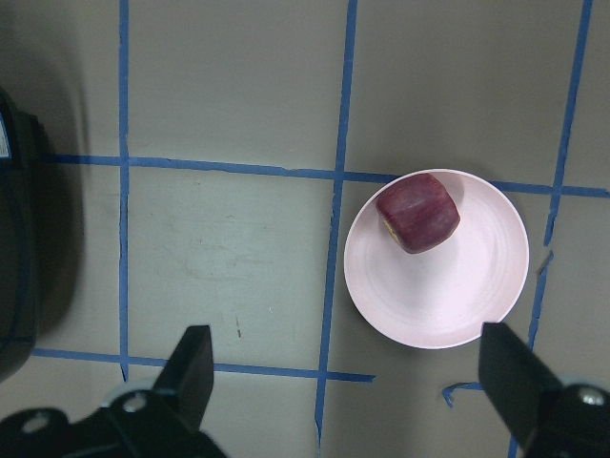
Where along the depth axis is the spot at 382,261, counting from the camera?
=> 50 centimeters.
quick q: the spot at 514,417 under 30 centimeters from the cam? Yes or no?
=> Yes.
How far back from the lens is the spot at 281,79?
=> 47 centimeters.
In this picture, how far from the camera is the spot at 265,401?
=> 54 centimeters.
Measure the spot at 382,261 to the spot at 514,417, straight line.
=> 38 centimeters.
